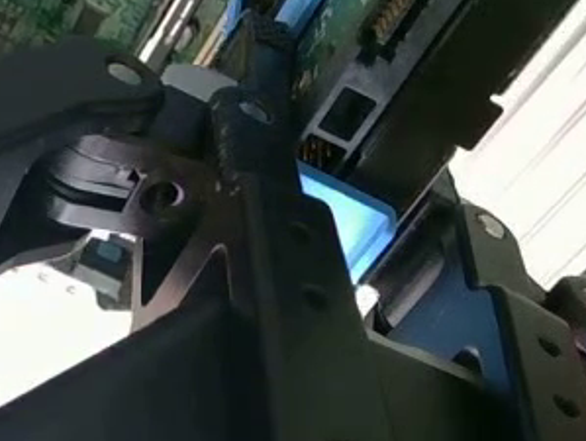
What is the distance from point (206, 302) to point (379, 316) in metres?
0.050

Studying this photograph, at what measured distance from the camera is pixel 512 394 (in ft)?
0.288

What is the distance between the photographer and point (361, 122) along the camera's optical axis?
0.420 ft

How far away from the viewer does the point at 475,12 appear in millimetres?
114

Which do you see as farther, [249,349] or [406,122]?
[406,122]

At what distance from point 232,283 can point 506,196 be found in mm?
502

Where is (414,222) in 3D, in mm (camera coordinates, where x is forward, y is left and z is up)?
(136, -21, 0)

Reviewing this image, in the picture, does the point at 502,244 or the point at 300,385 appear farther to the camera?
the point at 502,244

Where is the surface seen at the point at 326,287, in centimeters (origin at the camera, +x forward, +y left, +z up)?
(8.5, -0.4, -0.7)

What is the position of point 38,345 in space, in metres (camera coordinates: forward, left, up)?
(0.661, 0.214, -0.104)

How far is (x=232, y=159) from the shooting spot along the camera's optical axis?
107mm

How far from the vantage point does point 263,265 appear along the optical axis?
0.272ft

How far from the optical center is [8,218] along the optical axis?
0.104m

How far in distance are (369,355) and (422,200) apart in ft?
0.199

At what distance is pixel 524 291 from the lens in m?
0.117

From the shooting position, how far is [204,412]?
0.243 feet

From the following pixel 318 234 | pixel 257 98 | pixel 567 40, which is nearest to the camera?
pixel 318 234

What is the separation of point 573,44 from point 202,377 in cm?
47.0

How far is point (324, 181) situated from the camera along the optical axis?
0.126 meters

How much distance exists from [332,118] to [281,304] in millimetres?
56

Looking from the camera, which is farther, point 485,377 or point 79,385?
point 485,377

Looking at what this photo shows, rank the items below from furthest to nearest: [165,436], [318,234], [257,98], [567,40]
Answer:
[567,40] → [257,98] → [318,234] → [165,436]

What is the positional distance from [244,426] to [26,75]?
53 millimetres
